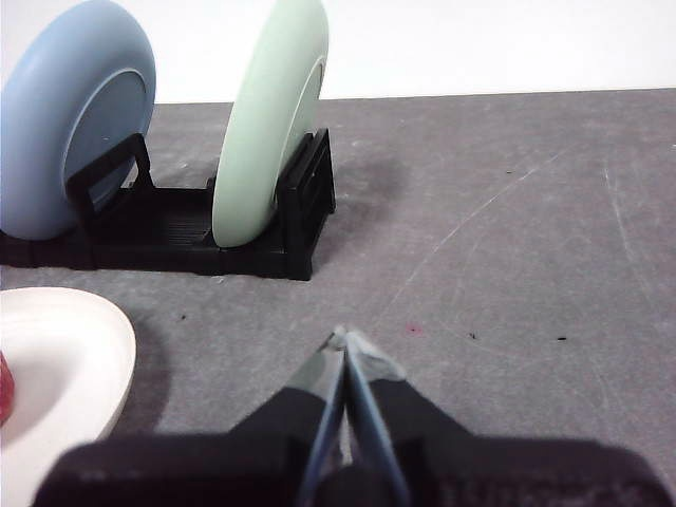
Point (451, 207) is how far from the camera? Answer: 44.2cm
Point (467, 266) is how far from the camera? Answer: 36.3cm
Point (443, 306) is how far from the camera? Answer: 32.6cm
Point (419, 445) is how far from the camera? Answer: 6.0cm
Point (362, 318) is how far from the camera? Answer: 32.2cm
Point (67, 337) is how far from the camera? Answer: 31.0cm
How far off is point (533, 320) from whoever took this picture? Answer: 30.9cm
